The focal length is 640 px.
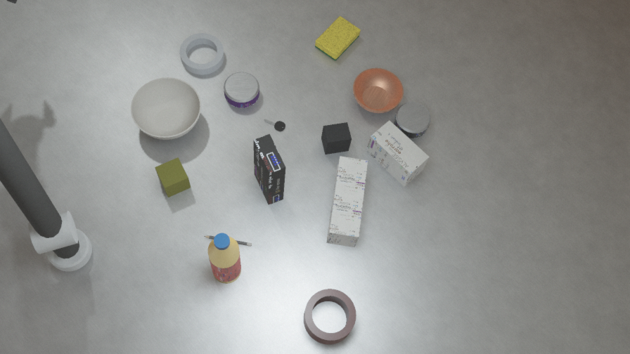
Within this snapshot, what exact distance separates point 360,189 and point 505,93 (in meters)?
0.501

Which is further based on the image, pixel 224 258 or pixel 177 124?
pixel 177 124

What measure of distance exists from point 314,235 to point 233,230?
0.593 ft

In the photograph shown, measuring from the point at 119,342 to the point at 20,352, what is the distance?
0.193m

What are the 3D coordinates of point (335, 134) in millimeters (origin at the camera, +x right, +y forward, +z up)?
(46, 1472, 97)

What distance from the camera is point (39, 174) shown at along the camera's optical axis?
4.742 ft

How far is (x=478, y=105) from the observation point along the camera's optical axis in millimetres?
1607

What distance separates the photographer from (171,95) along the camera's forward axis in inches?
60.32

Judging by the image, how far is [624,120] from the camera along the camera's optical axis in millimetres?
1621

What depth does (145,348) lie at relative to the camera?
130.8cm

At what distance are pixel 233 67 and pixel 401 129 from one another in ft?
1.451

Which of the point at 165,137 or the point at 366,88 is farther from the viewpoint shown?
the point at 366,88

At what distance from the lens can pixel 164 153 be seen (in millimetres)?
1489

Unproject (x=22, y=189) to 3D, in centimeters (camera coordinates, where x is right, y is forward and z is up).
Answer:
(-49.6, 109.4, -2.2)

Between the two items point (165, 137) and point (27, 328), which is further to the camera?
point (165, 137)

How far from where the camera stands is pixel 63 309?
1328 mm

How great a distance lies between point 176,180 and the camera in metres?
1.405
